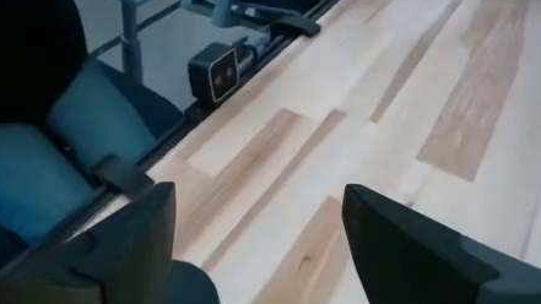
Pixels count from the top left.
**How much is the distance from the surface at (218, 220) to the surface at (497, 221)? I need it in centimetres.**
Approximately 20.5 centimetres.

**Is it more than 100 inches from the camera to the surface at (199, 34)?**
Nope.

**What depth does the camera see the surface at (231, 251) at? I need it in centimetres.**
Approximately 29.0 centimetres.

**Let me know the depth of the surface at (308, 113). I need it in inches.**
Approximately 15.6 inches.

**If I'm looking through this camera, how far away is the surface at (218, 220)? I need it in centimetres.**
Approximately 30.8 centimetres.

